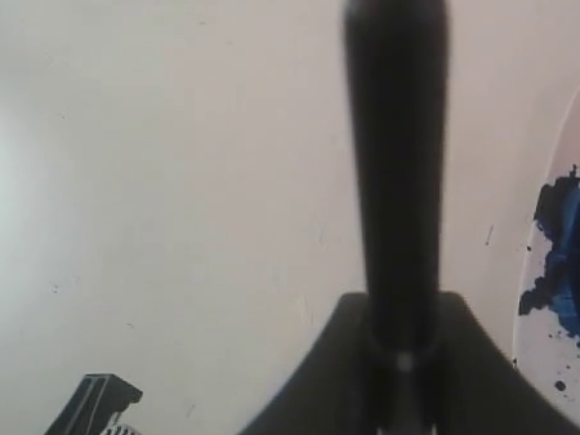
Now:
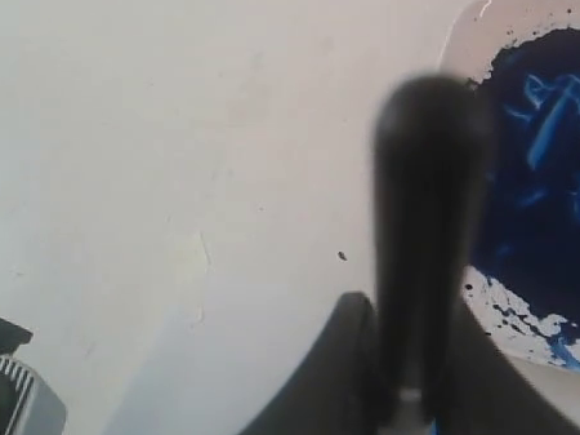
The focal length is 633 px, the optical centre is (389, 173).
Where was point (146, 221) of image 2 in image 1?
[253, 281]
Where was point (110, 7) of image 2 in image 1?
[231, 69]
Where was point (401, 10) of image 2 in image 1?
[516, 81]
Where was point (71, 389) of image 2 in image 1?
out of view
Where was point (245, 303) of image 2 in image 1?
hidden
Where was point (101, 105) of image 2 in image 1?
[217, 162]
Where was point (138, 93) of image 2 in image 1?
[253, 153]
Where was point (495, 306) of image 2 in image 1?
out of view
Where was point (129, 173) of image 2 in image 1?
[240, 231]
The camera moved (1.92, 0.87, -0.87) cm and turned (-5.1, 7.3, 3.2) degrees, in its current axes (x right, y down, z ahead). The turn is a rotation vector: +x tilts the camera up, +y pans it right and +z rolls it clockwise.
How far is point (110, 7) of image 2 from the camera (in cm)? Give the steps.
Match in image 1: (231, 69)
Lens distortion: small
With the camera's turn undone = (231, 69) rotated by (5.1, -7.3, -3.2) degrees = (130, 16)
Parallax in x = 130 - 110 = 20 px
Pixels from centre = 130 - 389 = -259 px
Depth = (focal length × move right - pixels from centre × move ahead) / parallax = (633 × 1.92 - (-259) × (-0.87)) / 20 = (1215.36 - 225.33) / 20 = 990.03 / 20 = 49.5 cm
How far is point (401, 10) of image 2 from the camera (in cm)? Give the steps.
Match in image 1: (516, 81)
Lens distortion: small
With the camera's turn undone = (516, 81) rotated by (5.1, -7.3, -3.2) degrees = (428, 20)
Parallax in x = 428 - 401 = 27 px
Pixels from centre = 428 - 389 = 39 px
Depth = (focal length × move right - pixels from centre × move ahead) / parallax = (633 × 1.92 - 39 × (-0.87)) / 27 = (1215.36 - (-33.93)) / 27 = 1249.29 / 27 = 46.3 cm
